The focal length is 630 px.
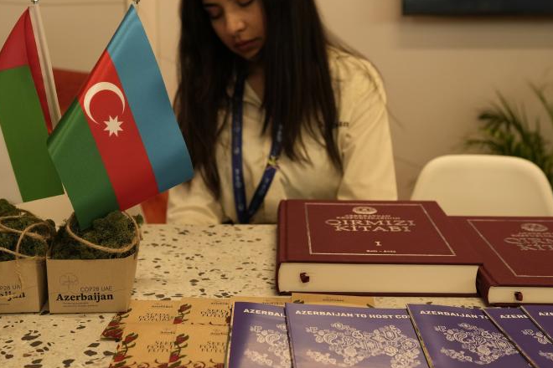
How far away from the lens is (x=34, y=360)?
759mm

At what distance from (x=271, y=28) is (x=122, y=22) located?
0.84m

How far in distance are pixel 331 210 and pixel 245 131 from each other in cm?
66

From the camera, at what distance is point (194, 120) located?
5.79 ft

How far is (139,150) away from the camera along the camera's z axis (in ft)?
3.04

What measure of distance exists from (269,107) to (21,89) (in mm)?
868

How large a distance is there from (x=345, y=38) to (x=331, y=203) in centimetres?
191

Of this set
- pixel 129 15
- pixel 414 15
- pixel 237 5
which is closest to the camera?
pixel 129 15

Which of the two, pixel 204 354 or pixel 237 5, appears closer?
pixel 204 354

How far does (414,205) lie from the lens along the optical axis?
124 cm

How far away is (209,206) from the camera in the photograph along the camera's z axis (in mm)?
1775

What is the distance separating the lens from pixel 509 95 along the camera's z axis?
120 inches

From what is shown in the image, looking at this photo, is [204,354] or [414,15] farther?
[414,15]

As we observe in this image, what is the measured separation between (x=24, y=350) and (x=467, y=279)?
621 mm

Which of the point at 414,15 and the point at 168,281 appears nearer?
the point at 168,281

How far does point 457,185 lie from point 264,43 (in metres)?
0.67

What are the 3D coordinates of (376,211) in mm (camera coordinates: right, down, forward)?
(188, 51, 1187)

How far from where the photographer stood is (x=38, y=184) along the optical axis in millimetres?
983

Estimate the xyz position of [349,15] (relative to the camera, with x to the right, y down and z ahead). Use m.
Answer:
(0.34, -0.79, 2.95)

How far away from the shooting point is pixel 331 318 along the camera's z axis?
82 centimetres

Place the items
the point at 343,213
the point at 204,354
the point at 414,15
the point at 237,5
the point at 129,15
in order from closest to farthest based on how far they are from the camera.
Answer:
the point at 204,354 → the point at 129,15 → the point at 343,213 → the point at 237,5 → the point at 414,15

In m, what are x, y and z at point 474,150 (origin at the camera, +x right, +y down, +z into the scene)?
(0.96, -0.16, 3.05)

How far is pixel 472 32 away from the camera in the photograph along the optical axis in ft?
9.73
